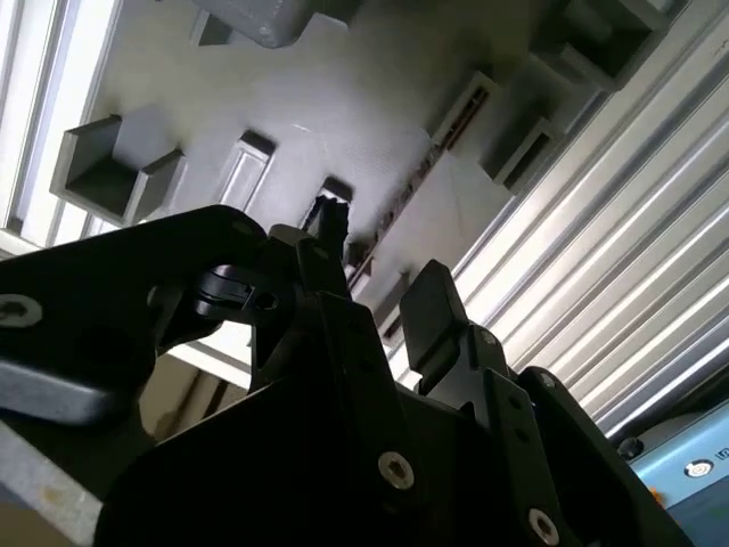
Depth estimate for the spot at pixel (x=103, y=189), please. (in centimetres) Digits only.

22.1

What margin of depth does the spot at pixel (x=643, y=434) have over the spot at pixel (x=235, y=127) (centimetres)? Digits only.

8.9

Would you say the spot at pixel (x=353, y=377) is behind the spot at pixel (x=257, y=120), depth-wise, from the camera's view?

nope

